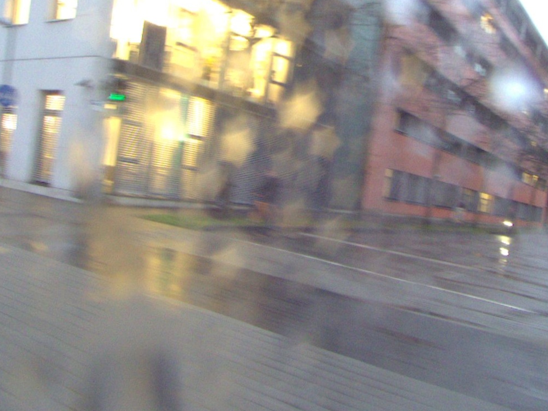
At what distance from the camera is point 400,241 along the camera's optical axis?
18.3 m

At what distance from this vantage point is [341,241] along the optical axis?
1585 centimetres

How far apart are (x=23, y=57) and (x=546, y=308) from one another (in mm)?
17375

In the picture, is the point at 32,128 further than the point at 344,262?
Yes

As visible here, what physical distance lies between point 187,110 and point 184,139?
3.18 feet

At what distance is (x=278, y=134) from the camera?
2331 cm

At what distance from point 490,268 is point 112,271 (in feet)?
33.7

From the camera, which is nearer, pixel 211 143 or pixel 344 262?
pixel 344 262

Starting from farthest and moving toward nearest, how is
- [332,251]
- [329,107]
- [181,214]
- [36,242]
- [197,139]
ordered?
[329,107] > [197,139] > [181,214] > [332,251] > [36,242]

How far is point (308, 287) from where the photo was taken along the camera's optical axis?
810 cm

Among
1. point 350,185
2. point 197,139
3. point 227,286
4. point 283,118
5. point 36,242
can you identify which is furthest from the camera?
point 350,185

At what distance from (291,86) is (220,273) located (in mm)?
16440

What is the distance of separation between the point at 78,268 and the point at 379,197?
25502 mm

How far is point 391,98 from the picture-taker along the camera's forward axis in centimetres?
3131

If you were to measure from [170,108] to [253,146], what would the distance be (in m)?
3.57

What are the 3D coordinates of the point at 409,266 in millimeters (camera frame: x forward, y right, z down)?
(12084, 3055, 1314)

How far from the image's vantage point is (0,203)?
1439cm

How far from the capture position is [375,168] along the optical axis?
30.8 metres

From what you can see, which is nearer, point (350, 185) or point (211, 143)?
point (211, 143)

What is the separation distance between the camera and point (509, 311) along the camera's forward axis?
8497 mm

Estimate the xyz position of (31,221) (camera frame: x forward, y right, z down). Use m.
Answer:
(11.53, -5.01, 0.31)

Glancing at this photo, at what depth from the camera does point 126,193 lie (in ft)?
57.2

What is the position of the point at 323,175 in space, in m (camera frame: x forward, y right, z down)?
(26.59, 2.46, -1.43)
